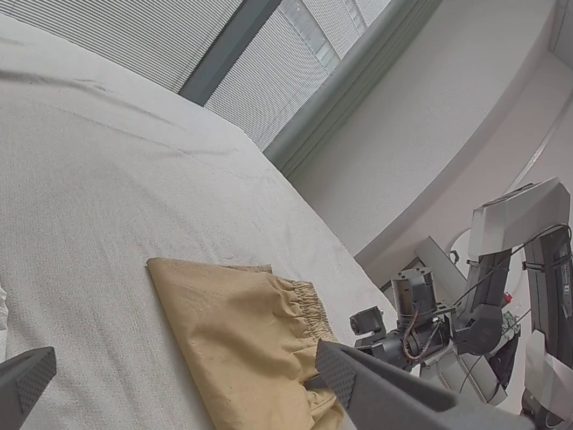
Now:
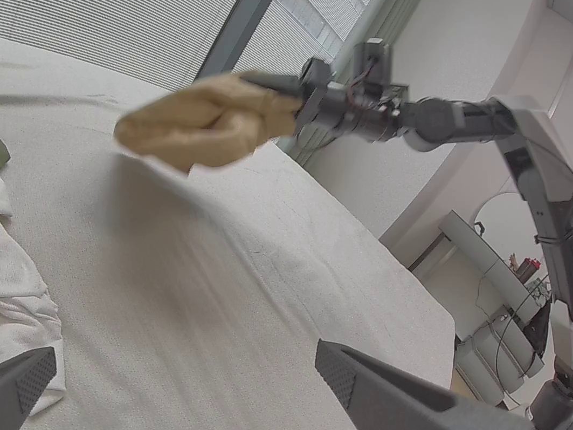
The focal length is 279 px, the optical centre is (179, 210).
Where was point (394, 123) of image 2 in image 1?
moved
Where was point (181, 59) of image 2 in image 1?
[179, 57]
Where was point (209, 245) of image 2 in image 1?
[179, 246]
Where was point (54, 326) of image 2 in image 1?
[0, 315]
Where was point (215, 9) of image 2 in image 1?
[218, 11]
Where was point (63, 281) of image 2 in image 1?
[17, 268]
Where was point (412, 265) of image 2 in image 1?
[384, 286]
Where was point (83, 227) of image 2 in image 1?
[47, 213]
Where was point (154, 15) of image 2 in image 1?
[156, 9]
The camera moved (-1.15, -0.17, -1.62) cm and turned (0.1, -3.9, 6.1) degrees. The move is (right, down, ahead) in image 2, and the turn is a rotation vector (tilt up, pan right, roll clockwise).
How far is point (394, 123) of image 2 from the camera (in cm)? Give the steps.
Match in image 1: it moved, so can't triangulate
Depth by eye ≈ 31.5 cm
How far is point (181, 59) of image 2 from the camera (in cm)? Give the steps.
Match in image 1: (179, 57)
Lens distortion: too large to triangulate
Depth by eye ≈ 132.4 cm
